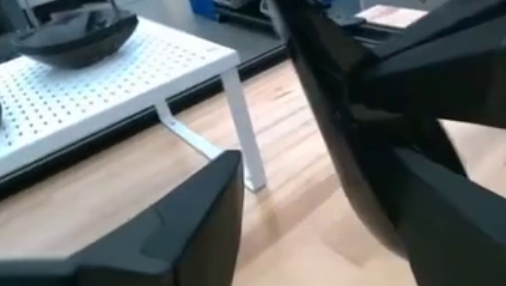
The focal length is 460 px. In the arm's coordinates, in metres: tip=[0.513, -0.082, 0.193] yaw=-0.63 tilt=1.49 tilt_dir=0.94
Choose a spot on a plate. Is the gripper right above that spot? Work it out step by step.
Plate: pixel (316, 90)
Going straight down, the gripper lands: below the picture
Error right in the picture: about 0.001 m
Error up in the picture: about 0.012 m
Picture right, in the arm's axes = (cos(yaw), sin(yaw)) = (cos(-0.63), sin(-0.63)) = (0.808, -0.589)
Picture up, in the arm's axes = (-sin(yaw), cos(yaw)) = (0.589, 0.808)
Move = error right * picture right + error up * picture up = 0.001 * (0.808, -0.589) + 0.012 * (0.589, 0.808) = (0.008, 0.009) m
Target = tip + move = (0.513, -0.082) + (0.008, 0.009) = (0.521, -0.073) m
Length of the move = sqrt(0.008^2 + 0.009^2) = 0.012 m
Lined up (within 0.02 m)? 0.012 < 0.02, so yes
